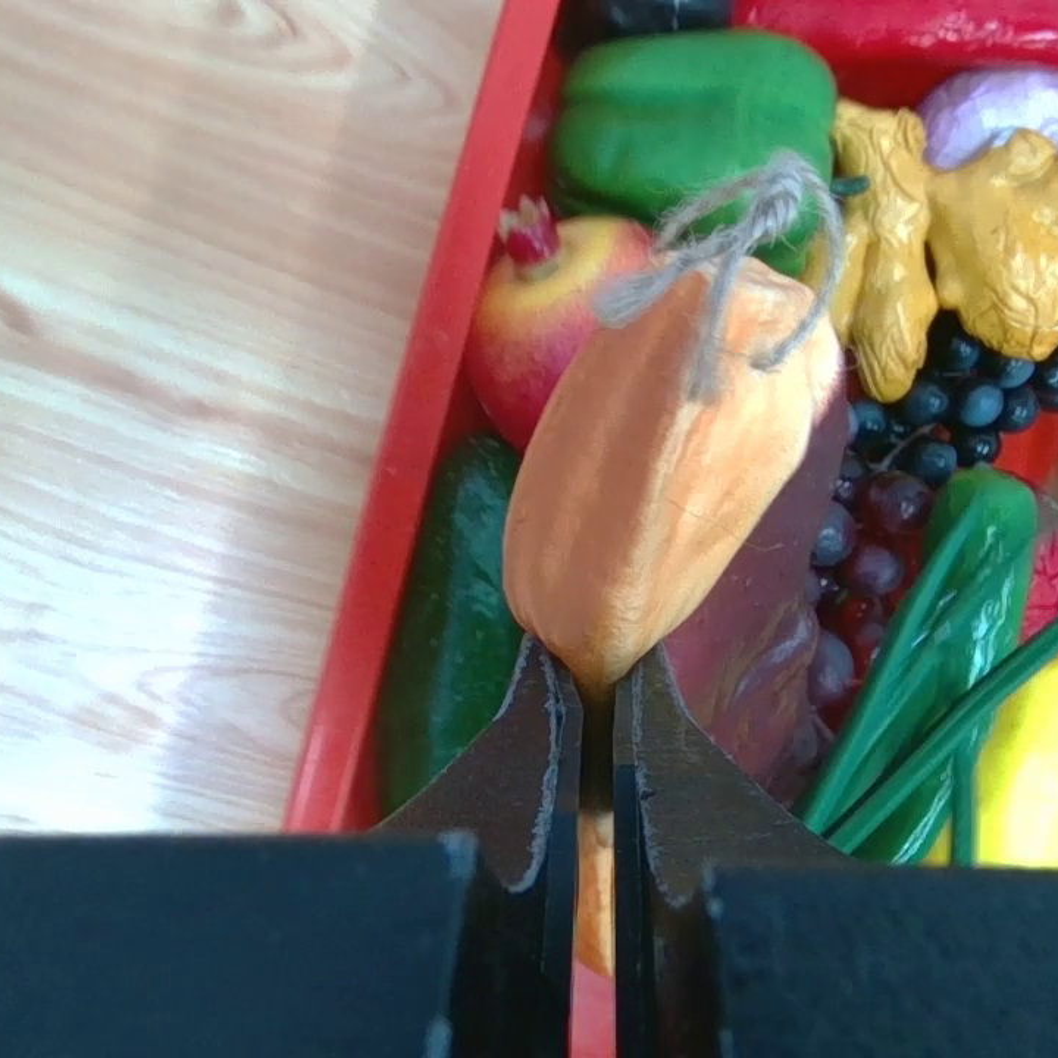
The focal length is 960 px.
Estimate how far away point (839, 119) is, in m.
0.32
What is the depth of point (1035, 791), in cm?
32.3
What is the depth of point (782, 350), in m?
0.12
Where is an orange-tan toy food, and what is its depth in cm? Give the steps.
Position in the image: (673, 451)
Edges: (529, 632), (783, 277)
Size in the image = √((783 - 529)² + (632 - 277)²) = 437 px
True size ≈ 5.5 cm
Distance = focal length · true size / size in the image = 960 · 5.5 / 437 = 12.1 cm
